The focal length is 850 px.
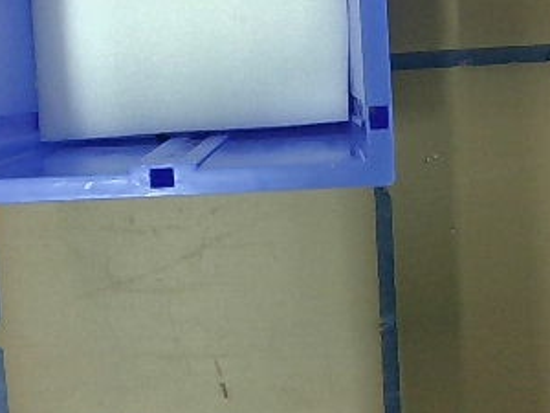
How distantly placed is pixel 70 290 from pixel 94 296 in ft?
0.049

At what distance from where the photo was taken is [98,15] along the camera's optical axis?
18.29 inches

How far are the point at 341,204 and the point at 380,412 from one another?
13.1cm

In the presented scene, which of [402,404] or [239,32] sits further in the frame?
[402,404]

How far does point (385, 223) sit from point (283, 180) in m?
0.153

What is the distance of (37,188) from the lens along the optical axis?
0.383 meters

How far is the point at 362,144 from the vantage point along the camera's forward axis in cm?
38.8

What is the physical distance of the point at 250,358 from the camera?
53.0 centimetres

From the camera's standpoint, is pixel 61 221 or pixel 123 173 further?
pixel 61 221

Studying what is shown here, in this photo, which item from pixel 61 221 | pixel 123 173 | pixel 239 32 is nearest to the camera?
pixel 123 173

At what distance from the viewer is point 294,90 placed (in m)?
0.467

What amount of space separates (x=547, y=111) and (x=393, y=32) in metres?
0.102

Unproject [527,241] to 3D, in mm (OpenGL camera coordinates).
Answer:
(151, -21, -506)

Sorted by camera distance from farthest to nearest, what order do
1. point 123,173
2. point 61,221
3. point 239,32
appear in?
point 61,221
point 239,32
point 123,173

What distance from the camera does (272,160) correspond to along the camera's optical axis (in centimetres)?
39.3

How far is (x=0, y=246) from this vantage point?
52.8cm

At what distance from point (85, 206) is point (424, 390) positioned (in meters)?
0.235

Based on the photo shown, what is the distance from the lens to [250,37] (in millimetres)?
464

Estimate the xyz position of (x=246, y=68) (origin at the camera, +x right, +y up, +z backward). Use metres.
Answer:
(-0.016, 0.076, -0.466)

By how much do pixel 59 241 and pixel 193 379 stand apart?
0.386 ft

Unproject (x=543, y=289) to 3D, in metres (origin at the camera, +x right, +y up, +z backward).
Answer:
(0.162, -0.050, -0.511)

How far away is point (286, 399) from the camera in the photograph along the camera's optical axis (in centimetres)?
53.3

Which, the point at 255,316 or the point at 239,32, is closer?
the point at 239,32
